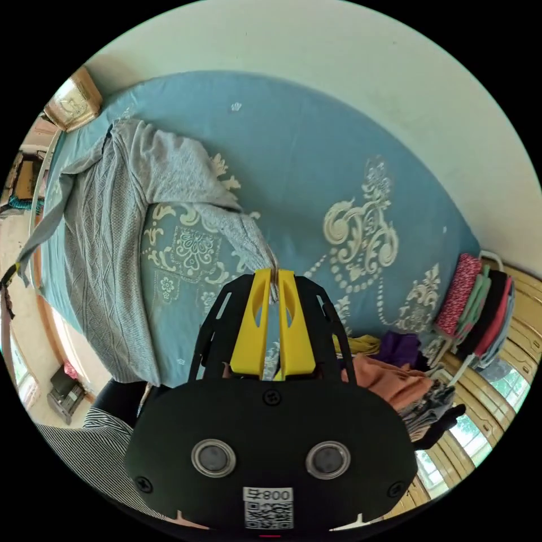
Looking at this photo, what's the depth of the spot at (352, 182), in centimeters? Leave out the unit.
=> 28.9
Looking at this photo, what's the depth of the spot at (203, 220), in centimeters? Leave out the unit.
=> 29.3
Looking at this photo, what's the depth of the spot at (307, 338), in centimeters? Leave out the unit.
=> 7.1
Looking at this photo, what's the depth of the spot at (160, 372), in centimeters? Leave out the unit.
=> 38.8
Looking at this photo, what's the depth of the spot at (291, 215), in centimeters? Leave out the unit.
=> 30.3
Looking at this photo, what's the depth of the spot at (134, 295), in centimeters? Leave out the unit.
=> 30.7
